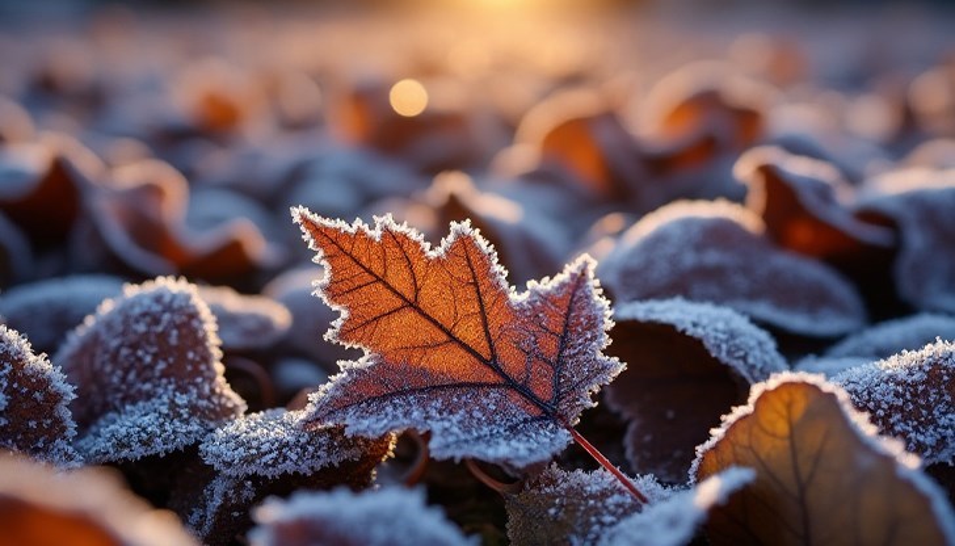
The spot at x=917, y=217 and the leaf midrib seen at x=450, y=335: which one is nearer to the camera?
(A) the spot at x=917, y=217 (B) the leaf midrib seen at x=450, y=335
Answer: B
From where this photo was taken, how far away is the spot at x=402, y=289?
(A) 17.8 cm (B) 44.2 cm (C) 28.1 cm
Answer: C
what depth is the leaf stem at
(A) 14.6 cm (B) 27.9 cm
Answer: B
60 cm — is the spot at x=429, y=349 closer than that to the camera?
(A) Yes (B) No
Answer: A
